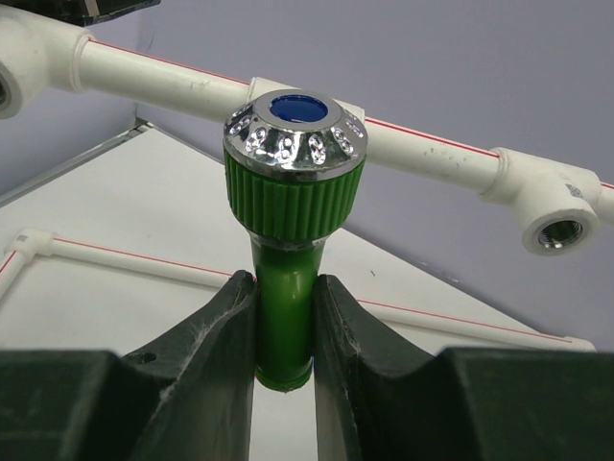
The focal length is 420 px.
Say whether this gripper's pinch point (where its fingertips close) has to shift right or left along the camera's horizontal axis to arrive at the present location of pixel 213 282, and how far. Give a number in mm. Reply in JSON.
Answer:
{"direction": "left", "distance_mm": 125}

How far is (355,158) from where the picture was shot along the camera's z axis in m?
0.105

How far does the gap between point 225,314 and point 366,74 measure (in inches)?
23.41

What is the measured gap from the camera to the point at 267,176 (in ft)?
0.328

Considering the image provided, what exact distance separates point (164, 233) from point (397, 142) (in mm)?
498

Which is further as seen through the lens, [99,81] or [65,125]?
[65,125]

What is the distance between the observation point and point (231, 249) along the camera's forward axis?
0.660 meters

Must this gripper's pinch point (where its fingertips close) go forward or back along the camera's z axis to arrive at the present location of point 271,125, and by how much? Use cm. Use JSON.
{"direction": "back", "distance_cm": 4.7}

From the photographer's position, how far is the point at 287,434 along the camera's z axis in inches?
18.88

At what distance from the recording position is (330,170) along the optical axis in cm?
10.1

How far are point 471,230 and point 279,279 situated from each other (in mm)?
638

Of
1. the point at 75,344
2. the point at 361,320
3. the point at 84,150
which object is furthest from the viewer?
the point at 84,150

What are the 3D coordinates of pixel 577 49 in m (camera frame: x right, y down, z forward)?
(0.329, -0.221, 0.510)

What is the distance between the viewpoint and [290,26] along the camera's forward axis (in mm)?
630

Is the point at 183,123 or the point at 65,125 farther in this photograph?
the point at 183,123

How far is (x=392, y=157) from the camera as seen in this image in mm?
233

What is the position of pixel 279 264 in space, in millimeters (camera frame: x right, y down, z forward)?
(-8, 10, 121)

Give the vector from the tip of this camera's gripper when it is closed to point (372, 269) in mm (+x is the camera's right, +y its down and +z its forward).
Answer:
(121, 50, 573)

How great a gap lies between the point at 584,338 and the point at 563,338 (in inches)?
1.48

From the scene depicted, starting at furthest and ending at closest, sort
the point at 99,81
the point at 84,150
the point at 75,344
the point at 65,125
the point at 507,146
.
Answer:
the point at 84,150 → the point at 65,125 → the point at 507,146 → the point at 75,344 → the point at 99,81

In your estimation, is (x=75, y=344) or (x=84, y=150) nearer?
(x=75, y=344)

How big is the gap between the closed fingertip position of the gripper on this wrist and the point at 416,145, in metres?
0.125

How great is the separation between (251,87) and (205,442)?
0.185 m

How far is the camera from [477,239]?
0.700 metres

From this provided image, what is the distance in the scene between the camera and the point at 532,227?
227 millimetres

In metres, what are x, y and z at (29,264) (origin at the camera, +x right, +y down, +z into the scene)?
(-0.371, 0.045, 0.536)

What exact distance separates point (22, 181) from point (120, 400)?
31.12 inches
